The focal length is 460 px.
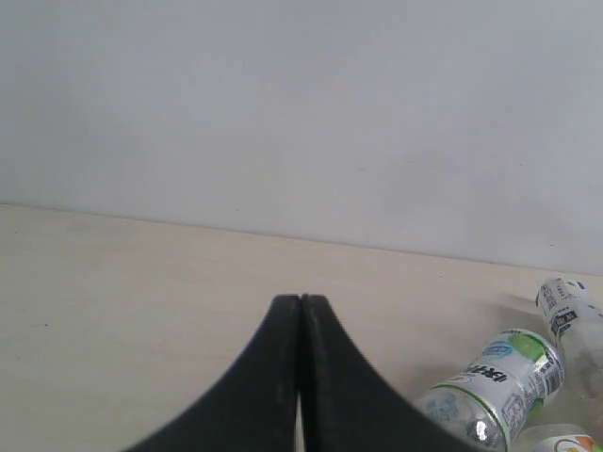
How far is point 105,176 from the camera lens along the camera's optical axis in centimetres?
66.1

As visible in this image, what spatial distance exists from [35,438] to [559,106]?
69.4 centimetres

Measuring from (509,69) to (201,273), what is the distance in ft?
1.573

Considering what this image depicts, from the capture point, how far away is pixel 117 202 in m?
0.679

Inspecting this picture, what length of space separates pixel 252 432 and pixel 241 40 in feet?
1.896

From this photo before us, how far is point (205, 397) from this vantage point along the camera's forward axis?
72mm

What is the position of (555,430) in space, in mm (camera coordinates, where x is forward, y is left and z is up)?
(342, -187, -165)

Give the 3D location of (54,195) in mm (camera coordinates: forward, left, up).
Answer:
(670, 352, 14)

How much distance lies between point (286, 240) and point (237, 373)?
2.056 feet

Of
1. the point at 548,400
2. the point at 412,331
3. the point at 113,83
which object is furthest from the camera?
the point at 113,83

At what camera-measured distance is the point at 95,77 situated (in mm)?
599

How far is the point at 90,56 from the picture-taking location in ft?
1.926

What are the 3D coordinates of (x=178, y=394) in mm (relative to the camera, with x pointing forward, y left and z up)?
(393, 102, -159)

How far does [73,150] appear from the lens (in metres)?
0.641

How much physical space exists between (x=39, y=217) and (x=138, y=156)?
0.542 ft

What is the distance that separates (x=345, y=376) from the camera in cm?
7.9

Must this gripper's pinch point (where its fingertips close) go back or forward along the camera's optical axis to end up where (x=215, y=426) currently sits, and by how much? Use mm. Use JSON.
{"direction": "back", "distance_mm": 56}

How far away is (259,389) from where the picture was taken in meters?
0.074

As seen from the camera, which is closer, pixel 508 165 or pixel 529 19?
pixel 529 19

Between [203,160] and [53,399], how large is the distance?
363 millimetres

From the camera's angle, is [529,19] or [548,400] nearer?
[548,400]

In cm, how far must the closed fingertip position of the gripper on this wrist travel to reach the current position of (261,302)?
42.9

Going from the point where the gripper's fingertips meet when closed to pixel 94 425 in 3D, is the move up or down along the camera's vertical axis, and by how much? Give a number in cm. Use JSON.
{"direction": "down", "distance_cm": 13.4}

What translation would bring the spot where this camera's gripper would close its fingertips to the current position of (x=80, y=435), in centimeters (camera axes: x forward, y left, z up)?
(22.4, 16.2, -13.7)

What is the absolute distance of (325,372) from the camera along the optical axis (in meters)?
0.081

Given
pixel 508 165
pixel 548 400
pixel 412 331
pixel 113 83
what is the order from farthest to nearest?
pixel 508 165 → pixel 113 83 → pixel 412 331 → pixel 548 400
